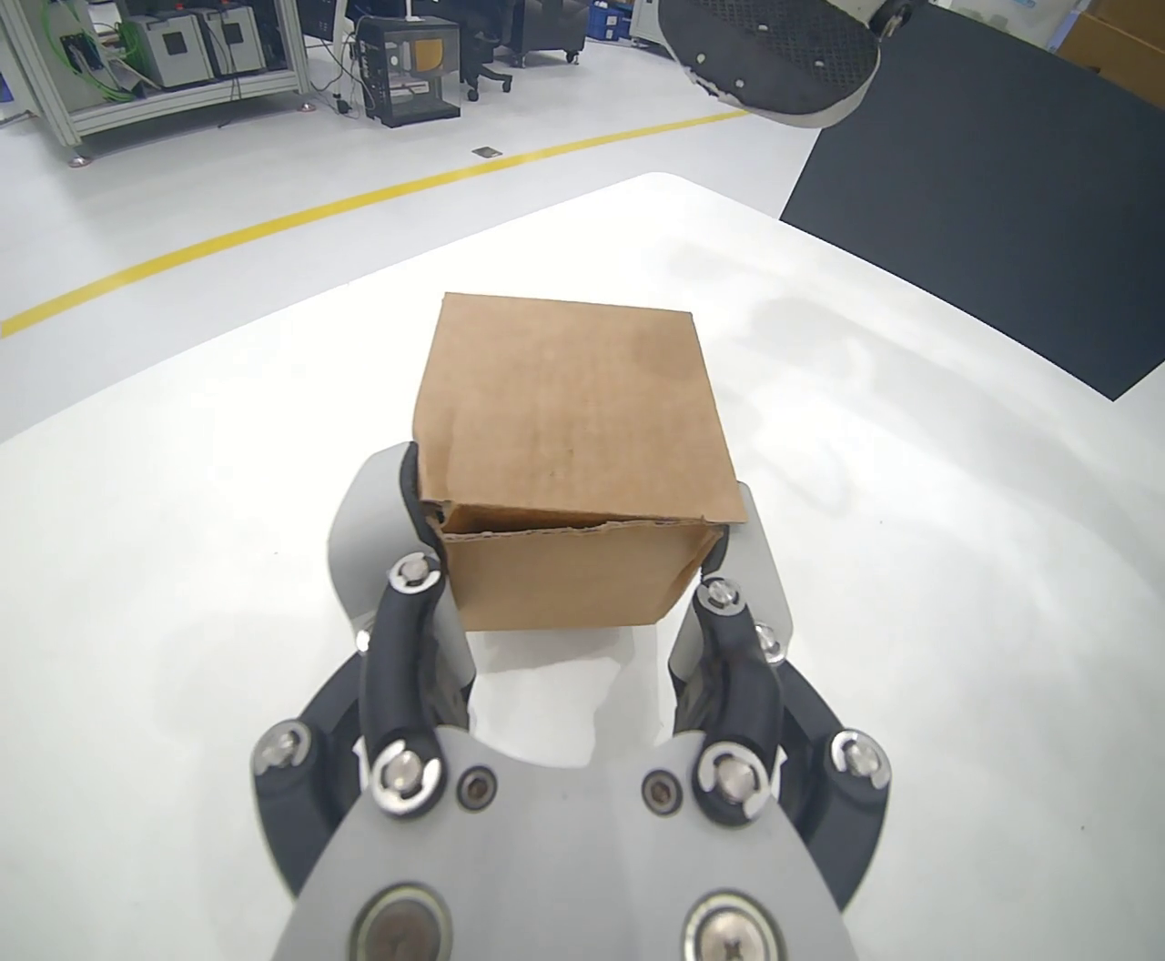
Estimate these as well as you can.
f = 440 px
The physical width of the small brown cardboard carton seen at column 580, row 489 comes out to eight centimetres.
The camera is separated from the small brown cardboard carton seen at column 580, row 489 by ten centimetres.
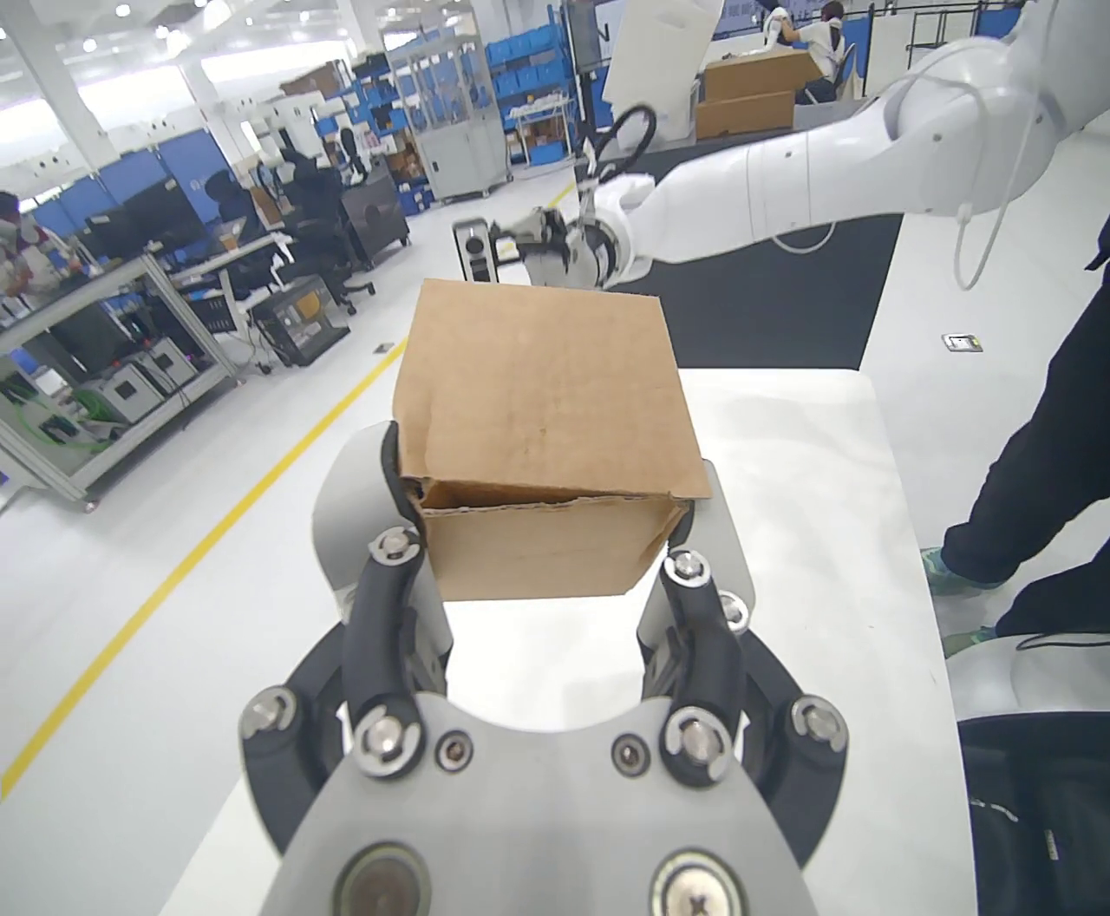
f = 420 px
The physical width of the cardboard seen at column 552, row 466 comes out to eight centimetres.
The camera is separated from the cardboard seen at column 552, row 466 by ten centimetres.
